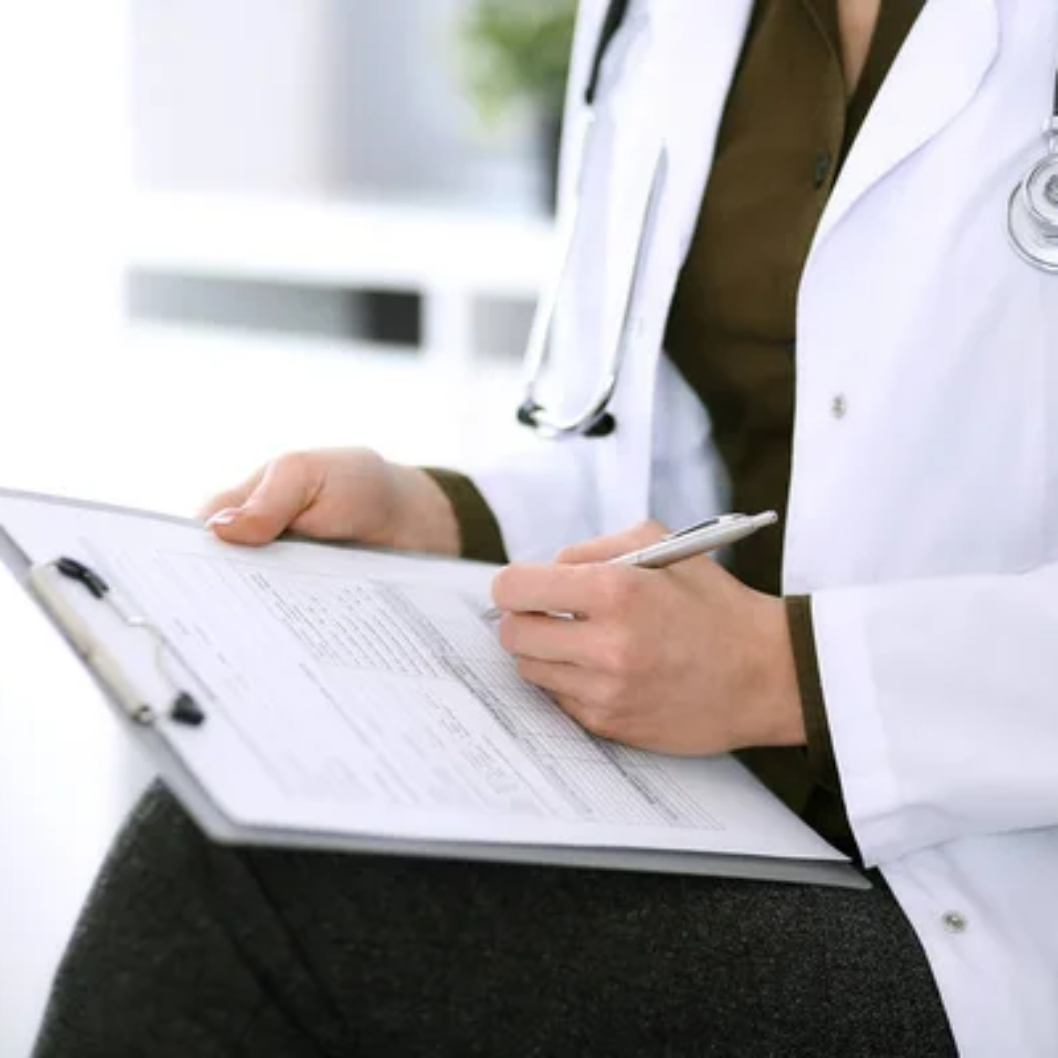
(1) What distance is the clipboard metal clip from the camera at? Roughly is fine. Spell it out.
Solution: one hundred two centimetres
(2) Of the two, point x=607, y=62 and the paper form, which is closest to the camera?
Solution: the paper form
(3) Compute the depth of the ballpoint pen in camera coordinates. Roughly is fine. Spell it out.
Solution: one hundred thirteen centimetres
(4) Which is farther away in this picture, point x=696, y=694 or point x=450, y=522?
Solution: point x=450, y=522
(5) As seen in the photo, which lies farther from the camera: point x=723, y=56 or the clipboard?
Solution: point x=723, y=56
